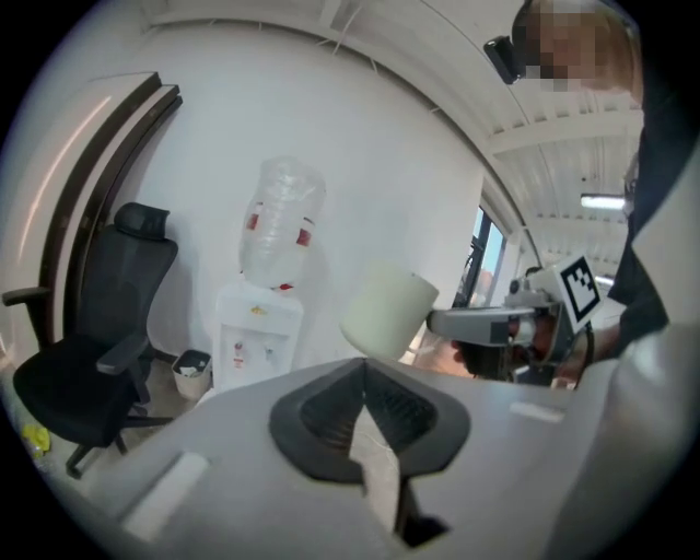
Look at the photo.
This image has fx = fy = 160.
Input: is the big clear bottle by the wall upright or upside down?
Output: upside down
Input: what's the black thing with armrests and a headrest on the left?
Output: an office chair
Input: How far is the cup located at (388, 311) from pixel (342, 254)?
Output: 85.0 cm.
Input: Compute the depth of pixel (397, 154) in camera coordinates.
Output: 99.8 cm.
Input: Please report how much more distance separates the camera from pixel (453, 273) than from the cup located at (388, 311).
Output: 128.5 cm.
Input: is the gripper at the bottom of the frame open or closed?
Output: can't tell for sure from this view
